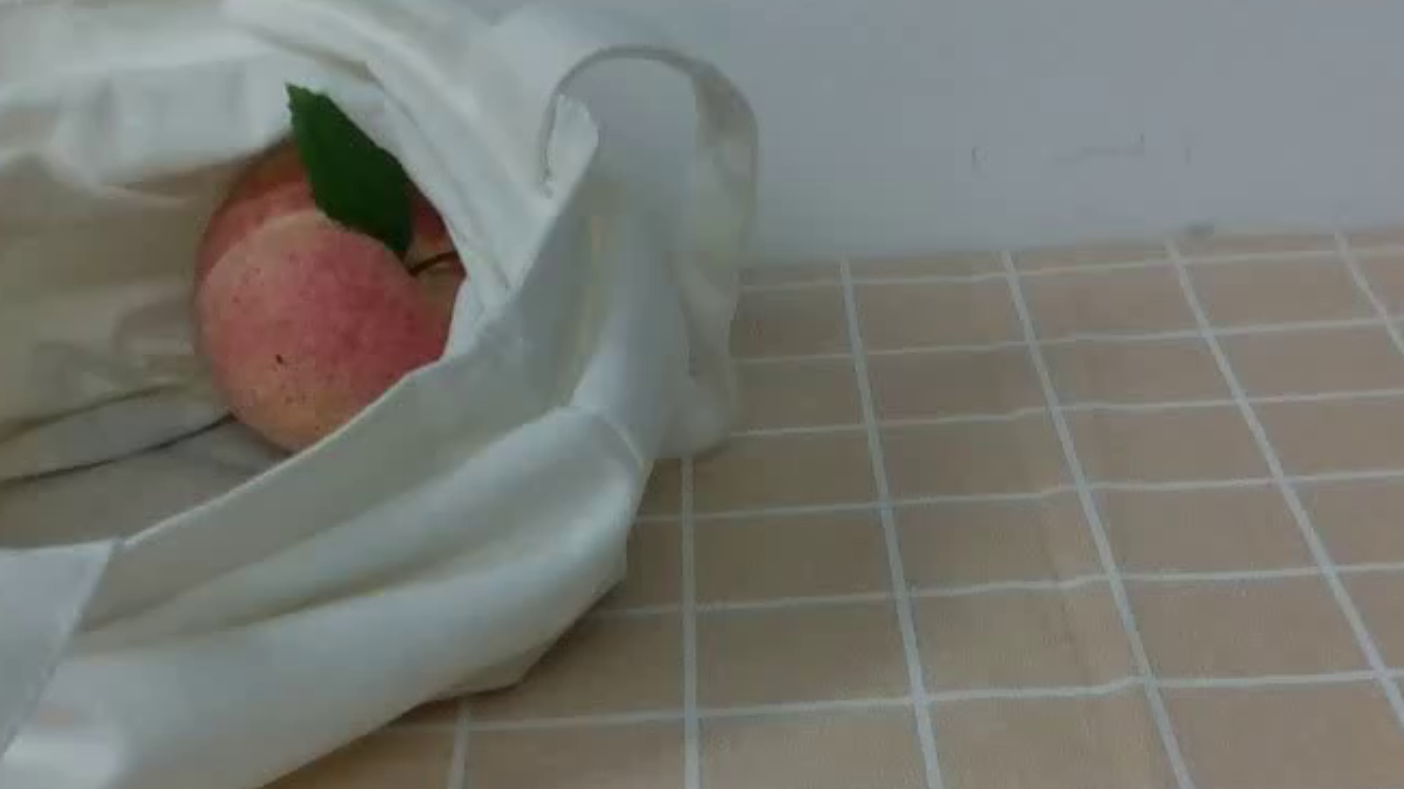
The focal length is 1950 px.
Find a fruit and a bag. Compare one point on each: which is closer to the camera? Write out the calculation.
Fruit: pixel (320, 301), depth ≈ 46.9 cm
Bag: pixel (81, 614), depth ≈ 33.3 cm
Depths: 33.3 < 46.9
Closer to the camera: bag
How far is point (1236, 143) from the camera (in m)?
0.593
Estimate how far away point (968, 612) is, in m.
0.451
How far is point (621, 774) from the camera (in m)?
0.410
